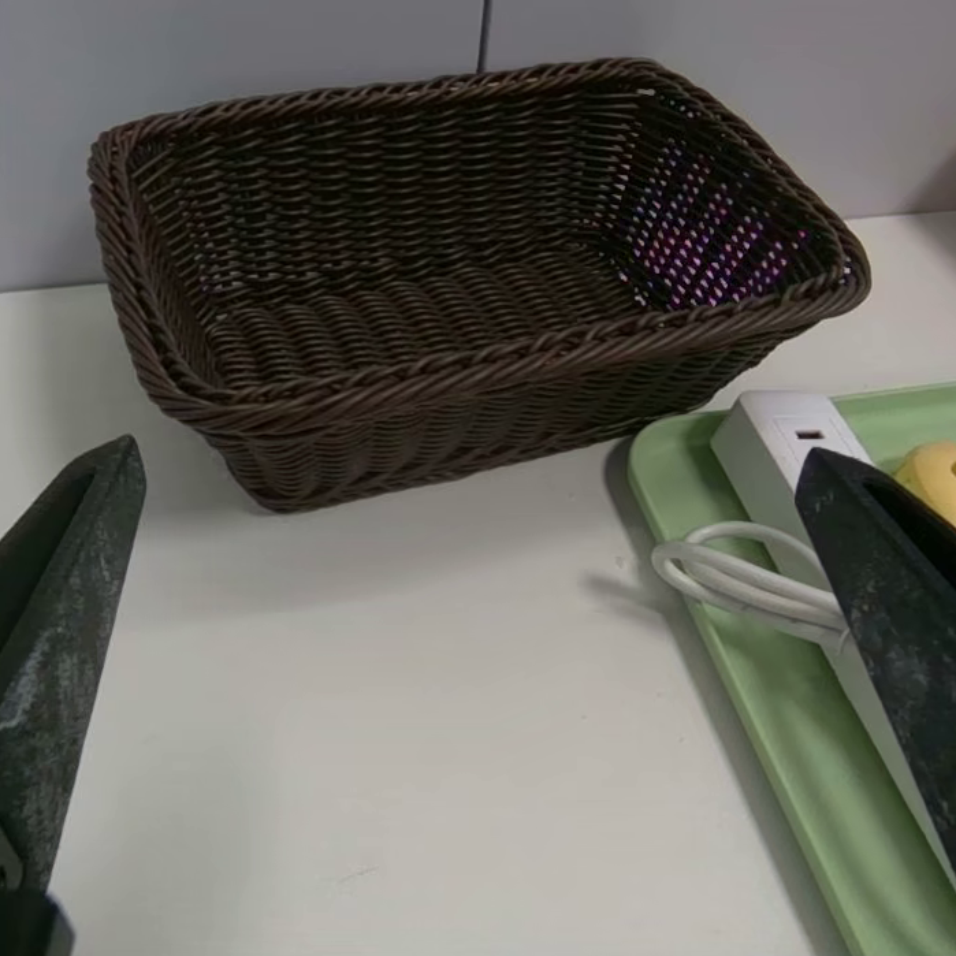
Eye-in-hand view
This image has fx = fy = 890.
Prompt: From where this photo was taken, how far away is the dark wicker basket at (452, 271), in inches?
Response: Approx. 19.1 inches.

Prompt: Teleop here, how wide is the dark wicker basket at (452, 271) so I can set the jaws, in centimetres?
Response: Approx. 18.9 centimetres.

